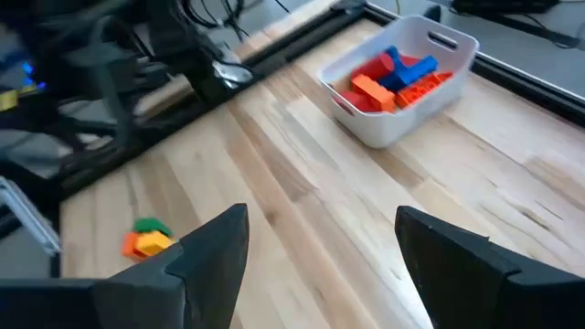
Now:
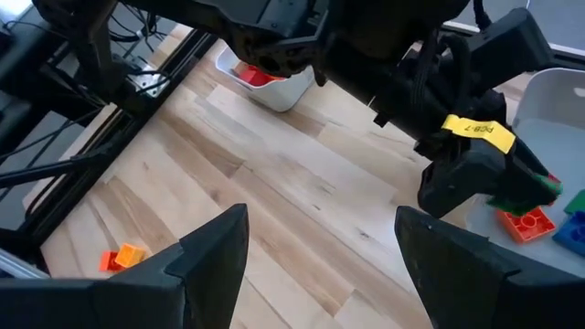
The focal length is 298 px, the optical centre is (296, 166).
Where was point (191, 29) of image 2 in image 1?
[286, 31]
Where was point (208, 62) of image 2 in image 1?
[298, 69]
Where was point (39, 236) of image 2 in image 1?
[64, 191]
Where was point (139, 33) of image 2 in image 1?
[220, 22]
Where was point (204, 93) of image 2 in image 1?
[284, 100]
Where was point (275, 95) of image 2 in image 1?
[374, 128]
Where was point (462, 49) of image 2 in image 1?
out of view
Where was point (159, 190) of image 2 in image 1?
[207, 187]
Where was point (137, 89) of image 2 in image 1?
[216, 74]
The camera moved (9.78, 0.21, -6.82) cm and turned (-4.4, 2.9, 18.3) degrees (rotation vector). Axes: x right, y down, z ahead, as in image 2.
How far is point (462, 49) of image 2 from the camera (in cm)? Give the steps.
Match in image 1: out of view, so can't triangulate
Depth ≈ 21.3 cm
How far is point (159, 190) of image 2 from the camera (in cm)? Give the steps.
Match in image 1: (207, 187)
Lens distortion: small
Corrected for the turn = (207, 187) rotated by (4.4, -2.9, -18.3) degrees = (199, 194)
Shift in x = 199 − 159 = 40 px
Pixels from centre = 199 − 296 = -97 px
Depth = (focal length × move right − pixels from centre × move ahead) / shift = (298 × 9.78 − (-97) × (-6.82)) / 40 = (2914.44 − 661.54) / 40 = 2252.9 / 40 = 56.3 cm
